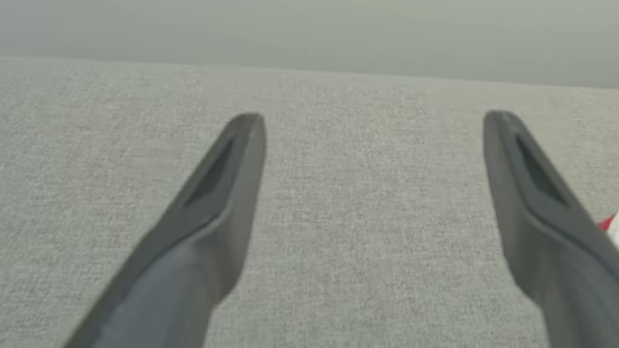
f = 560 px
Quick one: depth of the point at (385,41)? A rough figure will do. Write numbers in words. sixty-four centimetres
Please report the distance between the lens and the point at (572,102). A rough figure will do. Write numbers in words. forty-three centimetres
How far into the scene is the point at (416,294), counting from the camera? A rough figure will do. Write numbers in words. twenty-six centimetres
